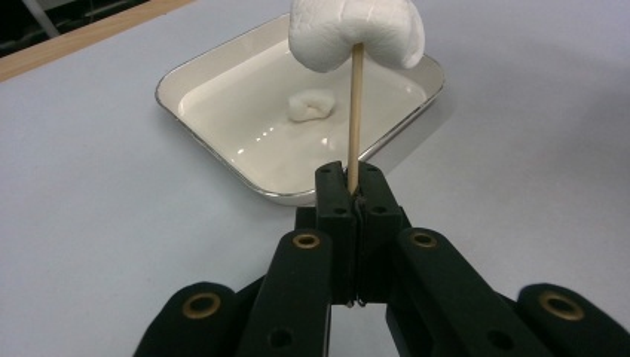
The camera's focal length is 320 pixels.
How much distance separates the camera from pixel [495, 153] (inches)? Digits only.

7.3

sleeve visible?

nope

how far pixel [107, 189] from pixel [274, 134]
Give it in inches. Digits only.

4.1

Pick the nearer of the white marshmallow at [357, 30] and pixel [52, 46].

white marshmallow at [357, 30]

